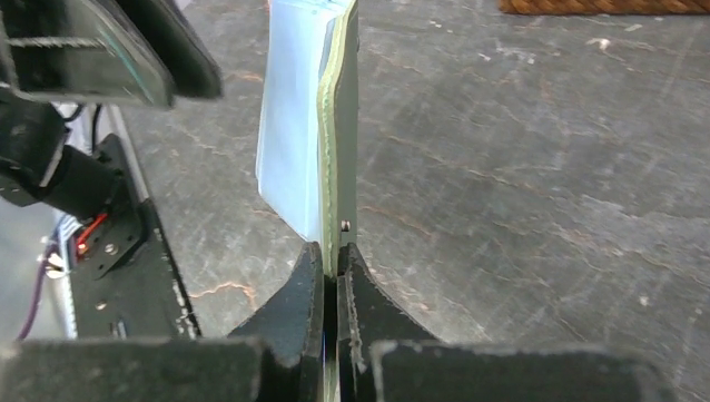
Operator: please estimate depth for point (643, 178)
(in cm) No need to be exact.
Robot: Roughly 25 cm.
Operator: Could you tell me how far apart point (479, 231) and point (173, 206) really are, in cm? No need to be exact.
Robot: It comes to 29 cm.
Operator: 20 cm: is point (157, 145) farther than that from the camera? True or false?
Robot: True
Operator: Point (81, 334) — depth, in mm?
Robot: It's 418 mm away.
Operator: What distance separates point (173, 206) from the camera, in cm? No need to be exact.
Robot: Approximately 45 cm.
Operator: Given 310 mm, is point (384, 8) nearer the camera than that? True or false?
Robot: False
